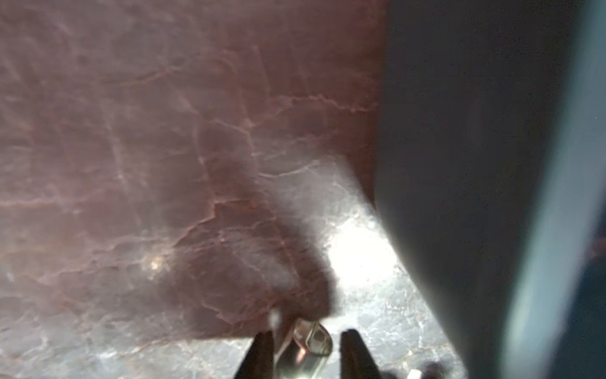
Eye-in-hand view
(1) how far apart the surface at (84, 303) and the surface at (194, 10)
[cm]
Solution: about 8.6 centimetres
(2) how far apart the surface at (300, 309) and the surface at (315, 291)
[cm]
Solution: about 0.8 centimetres
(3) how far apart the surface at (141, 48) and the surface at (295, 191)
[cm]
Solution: about 5.3 centimetres
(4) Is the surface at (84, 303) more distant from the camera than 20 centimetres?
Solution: no
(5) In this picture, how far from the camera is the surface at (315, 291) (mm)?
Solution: about 102 millimetres
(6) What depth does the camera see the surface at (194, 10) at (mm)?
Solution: about 70 millimetres
